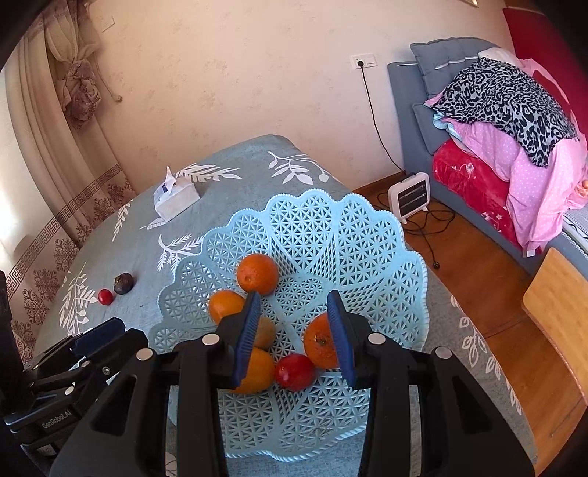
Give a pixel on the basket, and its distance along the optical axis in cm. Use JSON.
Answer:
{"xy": [312, 205], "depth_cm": 20.6}

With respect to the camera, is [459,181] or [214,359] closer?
[214,359]

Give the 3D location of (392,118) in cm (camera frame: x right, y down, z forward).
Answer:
(67.5, -81.9, 123.7)

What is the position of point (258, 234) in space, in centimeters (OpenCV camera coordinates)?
(-3.4, -0.7, 23.1)

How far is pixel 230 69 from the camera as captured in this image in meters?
0.882

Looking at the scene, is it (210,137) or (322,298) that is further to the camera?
(210,137)

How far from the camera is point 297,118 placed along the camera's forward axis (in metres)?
1.125

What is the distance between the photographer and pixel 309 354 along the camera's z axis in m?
0.131

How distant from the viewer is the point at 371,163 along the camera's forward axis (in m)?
1.397

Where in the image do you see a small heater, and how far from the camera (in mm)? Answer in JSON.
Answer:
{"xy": [410, 196], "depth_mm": 1144}

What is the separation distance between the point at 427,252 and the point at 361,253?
3.480 feet

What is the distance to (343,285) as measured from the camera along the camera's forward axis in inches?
7.24

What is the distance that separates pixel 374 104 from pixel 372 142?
10.31 inches

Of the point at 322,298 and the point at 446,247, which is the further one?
the point at 446,247

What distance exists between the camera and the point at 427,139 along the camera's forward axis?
1082 millimetres

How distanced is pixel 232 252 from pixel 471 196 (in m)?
1.230

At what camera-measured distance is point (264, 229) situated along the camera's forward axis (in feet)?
0.753

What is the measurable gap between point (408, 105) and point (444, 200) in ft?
2.070

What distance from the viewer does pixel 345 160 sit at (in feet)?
4.409
